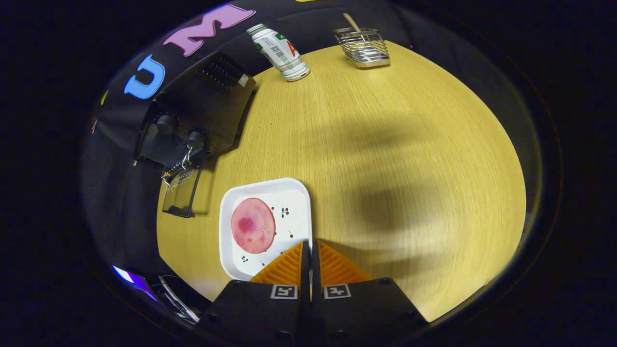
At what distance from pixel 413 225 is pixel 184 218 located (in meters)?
0.482

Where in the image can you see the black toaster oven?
[202,111]

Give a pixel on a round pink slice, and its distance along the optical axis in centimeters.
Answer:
(253, 226), 18.8 centimeters

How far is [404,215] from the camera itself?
12.9 centimetres

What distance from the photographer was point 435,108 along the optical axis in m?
0.142

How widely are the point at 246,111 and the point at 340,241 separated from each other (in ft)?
1.197

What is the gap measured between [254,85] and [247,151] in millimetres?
241

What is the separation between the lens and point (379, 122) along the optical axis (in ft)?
0.563

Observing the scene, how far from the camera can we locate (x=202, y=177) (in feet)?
1.018

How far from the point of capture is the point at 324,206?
16.8 centimetres

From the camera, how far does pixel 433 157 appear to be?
132mm

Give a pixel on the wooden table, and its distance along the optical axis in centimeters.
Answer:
(386, 144), 16.0 centimeters

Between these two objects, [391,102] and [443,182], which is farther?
[391,102]

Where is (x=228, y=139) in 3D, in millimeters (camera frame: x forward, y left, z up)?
(242, 149, 82)

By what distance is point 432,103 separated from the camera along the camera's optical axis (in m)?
0.144

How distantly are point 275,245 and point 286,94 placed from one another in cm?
30.7

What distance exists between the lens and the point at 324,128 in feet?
0.666

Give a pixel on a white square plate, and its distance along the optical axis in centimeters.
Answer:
(294, 193), 18.6 centimeters

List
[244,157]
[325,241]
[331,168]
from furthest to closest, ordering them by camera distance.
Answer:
[244,157] → [331,168] → [325,241]

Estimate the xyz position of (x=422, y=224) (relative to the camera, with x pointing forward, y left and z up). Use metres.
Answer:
(0.118, -0.105, -0.049)

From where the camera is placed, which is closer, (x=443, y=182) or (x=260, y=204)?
(x=443, y=182)

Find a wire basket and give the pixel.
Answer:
(364, 47)
